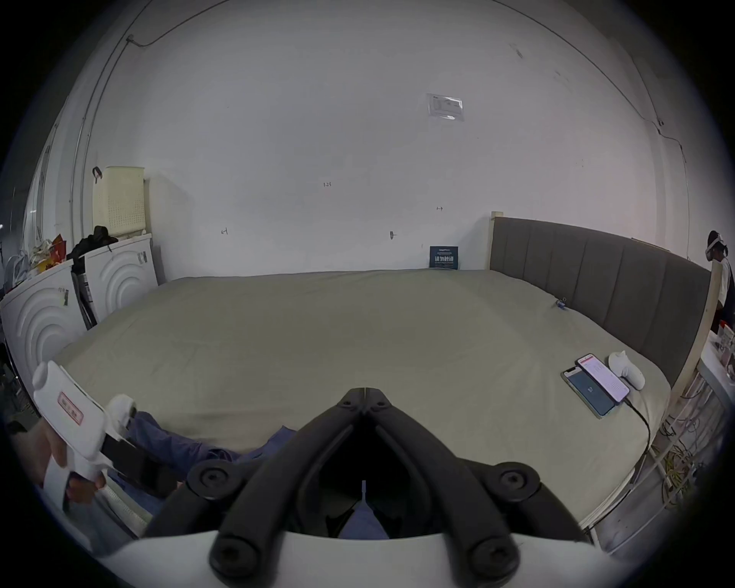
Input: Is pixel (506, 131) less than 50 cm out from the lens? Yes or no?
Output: no
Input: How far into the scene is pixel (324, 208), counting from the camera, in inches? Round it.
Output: approximately 42 in
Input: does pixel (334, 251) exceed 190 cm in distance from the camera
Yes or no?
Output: no
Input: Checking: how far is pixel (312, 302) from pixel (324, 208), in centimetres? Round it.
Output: approximately 60 cm
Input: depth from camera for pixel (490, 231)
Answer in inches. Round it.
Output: approximately 43 in
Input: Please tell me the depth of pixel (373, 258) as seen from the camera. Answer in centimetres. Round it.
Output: approximately 118 cm
